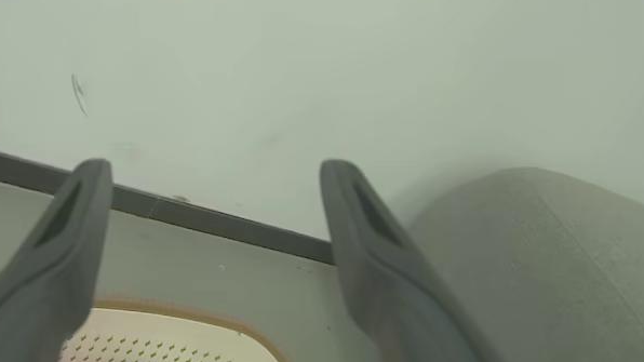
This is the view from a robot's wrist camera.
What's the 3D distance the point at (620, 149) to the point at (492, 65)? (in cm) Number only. 30.0
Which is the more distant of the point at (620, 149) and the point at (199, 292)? point at (620, 149)
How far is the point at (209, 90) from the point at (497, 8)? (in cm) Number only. 35.6
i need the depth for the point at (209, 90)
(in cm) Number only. 63.2
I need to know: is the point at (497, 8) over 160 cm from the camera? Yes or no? no
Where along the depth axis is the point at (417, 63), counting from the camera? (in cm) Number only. 67.7
